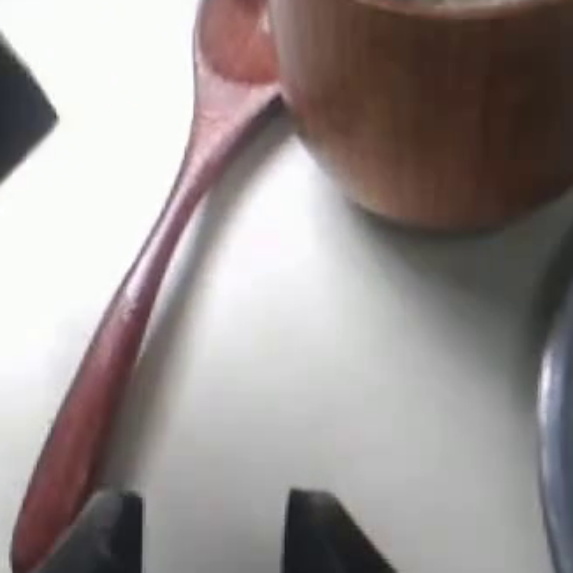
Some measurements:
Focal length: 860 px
Q1. If a scanner bar swept this photo starting at its right side, which would it pass over later, the spoon located at column 232, row 48 or the cup located at column 452, row 118? Answer in JSON.
A1. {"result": "the spoon"}

Q2. A sideways reach starts at the spoon located at column 232, row 48 and ends at the cup located at column 452, row 118. Which image direction is that, right or left? Answer in JSON.
A2. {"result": "right"}

Q3. With focus locked on the cup located at column 452, row 118, does the spoon located at column 232, row 48 sit in front of the focus or behind the focus? Answer in JSON.
A3. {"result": "behind the focus"}

